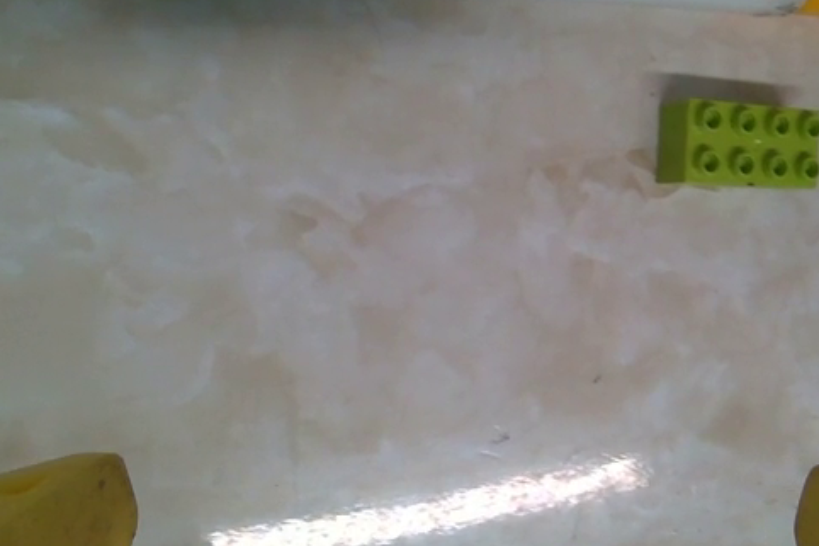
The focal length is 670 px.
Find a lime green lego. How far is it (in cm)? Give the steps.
Pixel: (716, 142)
Edge pixels: (737, 185), (742, 104)
Apparent size = √((742 − 737)² + (185 − 104)²) = 81 px
Physical size ≈ 3.1 cm
Depth = focal length × physical size ÷ apparent size = 670 × 3.1 ÷ 81 = 25.6 cm
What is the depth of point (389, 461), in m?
0.241
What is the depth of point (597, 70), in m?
0.255
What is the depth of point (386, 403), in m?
0.239
